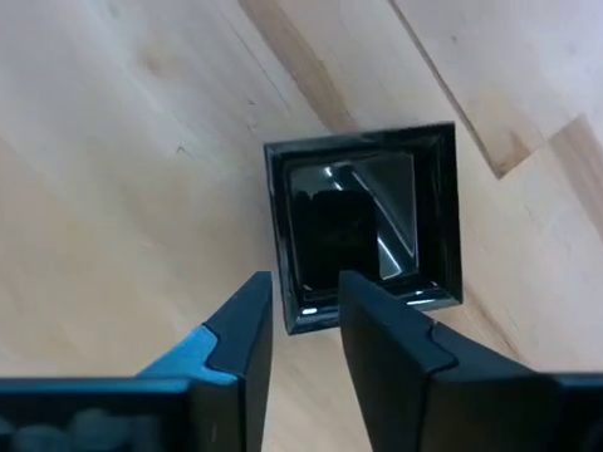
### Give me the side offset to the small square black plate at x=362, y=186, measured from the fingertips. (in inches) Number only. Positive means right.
+0.8

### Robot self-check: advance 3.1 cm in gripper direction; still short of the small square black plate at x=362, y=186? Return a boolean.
true

